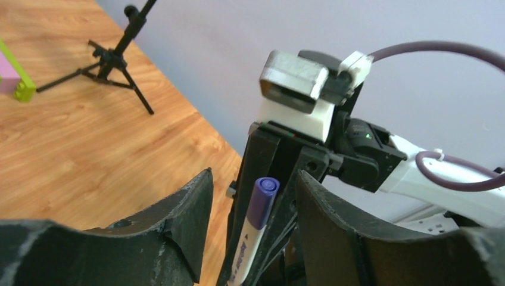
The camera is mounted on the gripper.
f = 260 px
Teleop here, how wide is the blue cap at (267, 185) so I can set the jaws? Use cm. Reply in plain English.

The span of the blue cap at (267, 185) from edge to edge is 1.2 cm.

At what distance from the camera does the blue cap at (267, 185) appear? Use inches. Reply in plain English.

The estimated depth of the blue cap at (267, 185) from the camera is 5.4 in.

